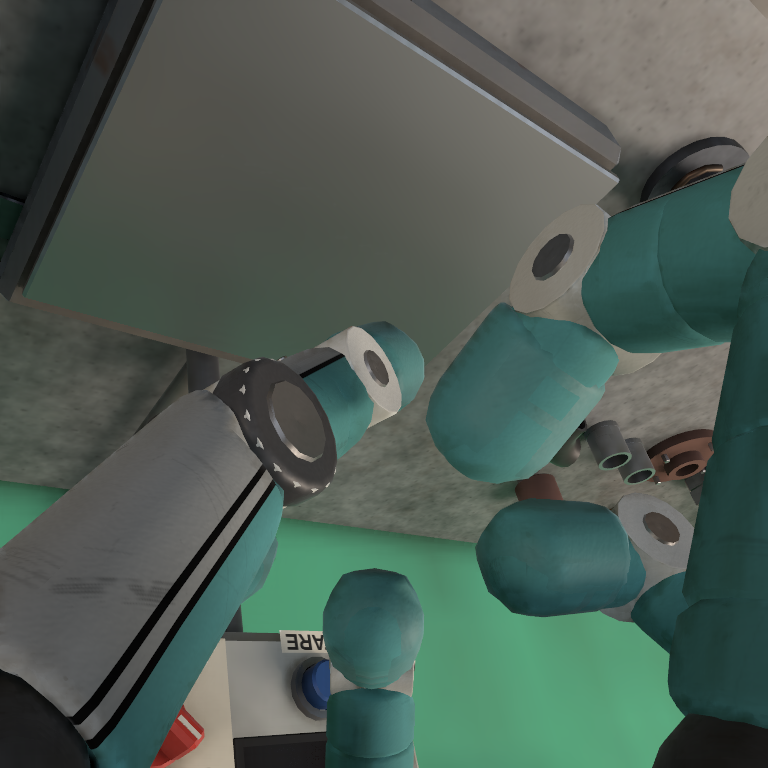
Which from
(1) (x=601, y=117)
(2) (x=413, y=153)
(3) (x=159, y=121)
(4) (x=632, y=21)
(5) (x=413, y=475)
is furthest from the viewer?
(5) (x=413, y=475)

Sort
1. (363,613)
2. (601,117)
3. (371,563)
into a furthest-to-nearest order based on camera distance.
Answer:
(371,563) → (601,117) → (363,613)

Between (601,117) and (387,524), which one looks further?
(387,524)

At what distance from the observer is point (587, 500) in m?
0.971

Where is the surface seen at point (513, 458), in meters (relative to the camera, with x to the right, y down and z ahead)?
(0.016, 0.009, 0.090)

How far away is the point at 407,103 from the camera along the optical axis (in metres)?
0.369

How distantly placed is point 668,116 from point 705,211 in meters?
0.472

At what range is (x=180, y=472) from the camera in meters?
0.066

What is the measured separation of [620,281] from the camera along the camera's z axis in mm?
77

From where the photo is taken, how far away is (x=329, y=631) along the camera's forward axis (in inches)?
4.86

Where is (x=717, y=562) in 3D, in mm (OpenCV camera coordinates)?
(22, 12, 48)

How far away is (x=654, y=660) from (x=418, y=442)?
63.7 cm

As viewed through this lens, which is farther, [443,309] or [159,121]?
[443,309]

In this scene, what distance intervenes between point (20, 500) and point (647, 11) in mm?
635

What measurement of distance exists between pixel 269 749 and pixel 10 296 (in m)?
0.303

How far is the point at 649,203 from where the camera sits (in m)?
0.078

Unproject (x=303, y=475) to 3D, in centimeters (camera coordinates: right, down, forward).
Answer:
(-0.9, 1.0, 8.1)

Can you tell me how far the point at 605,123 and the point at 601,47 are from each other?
0.056 m

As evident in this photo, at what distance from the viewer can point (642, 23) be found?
1.386ft

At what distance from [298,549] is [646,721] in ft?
1.912

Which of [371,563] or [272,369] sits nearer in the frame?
[272,369]

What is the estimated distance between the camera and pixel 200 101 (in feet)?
1.131

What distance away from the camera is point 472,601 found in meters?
0.942
